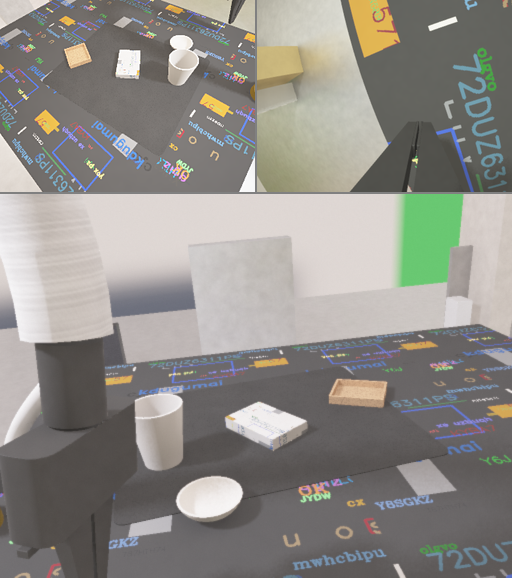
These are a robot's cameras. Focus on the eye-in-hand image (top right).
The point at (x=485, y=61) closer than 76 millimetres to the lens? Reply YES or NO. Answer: NO
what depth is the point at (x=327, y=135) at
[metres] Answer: 1.368
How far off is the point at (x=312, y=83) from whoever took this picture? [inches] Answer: 51.3
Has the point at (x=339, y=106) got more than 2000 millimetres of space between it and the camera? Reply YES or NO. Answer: NO
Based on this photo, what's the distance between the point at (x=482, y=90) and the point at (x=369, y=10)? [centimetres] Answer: 13.7
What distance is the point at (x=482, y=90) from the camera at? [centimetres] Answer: 13.7
